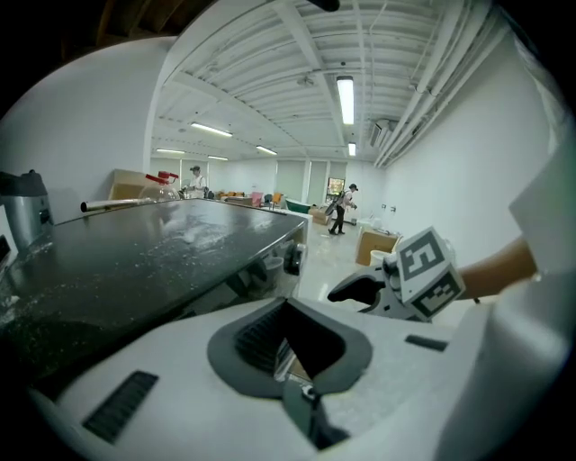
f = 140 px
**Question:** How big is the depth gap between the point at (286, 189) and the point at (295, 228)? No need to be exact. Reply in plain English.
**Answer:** Looks like 5.0 meters.

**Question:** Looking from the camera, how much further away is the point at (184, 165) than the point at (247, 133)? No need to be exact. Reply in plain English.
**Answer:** Roughly 0.9 meters.

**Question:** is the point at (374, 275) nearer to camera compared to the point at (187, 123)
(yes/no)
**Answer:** yes

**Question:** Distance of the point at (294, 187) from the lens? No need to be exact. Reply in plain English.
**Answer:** About 5.2 meters from the camera.

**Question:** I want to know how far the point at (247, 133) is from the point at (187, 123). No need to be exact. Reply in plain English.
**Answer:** Around 1.7 meters, point to point.

